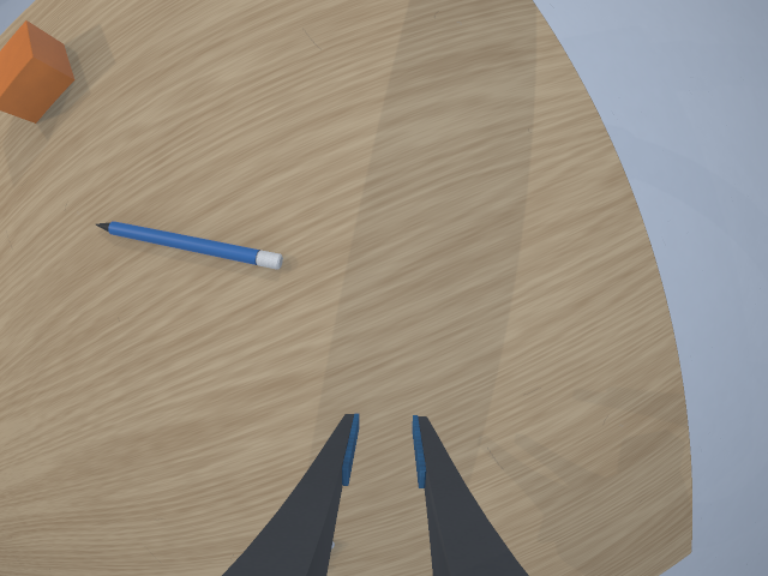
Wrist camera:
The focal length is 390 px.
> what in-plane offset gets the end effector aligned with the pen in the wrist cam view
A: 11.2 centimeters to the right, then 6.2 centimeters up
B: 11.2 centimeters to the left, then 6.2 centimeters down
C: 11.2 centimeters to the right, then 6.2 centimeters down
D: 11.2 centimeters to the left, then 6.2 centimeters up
D
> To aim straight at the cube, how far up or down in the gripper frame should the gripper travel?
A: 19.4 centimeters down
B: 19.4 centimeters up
B
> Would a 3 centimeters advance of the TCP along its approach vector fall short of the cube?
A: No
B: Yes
B
